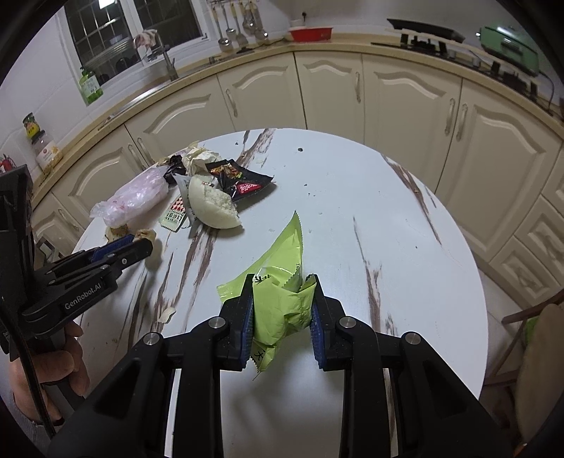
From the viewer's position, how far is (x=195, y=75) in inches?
26.76

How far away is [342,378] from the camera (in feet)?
0.368

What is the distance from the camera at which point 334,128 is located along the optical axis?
1048 mm

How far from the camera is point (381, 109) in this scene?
0.745 meters

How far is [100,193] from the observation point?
69.1cm

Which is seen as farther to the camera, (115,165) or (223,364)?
(115,165)

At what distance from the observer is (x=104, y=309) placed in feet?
0.594

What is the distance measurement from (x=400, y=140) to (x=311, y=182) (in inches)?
31.13

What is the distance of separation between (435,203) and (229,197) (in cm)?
21.1

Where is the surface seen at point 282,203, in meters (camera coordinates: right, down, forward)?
(0.002, -0.025, 0.223)

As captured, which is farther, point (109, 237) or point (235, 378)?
point (109, 237)

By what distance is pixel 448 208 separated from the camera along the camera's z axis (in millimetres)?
750

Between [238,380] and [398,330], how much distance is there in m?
0.117

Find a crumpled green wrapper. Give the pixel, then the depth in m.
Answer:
[282, 282], 0.110 m

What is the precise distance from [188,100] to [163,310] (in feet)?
2.867

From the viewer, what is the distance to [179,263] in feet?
0.659

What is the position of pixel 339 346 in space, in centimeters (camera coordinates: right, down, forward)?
(2.2, 4.3, 6.9)

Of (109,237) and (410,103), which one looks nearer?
(109,237)
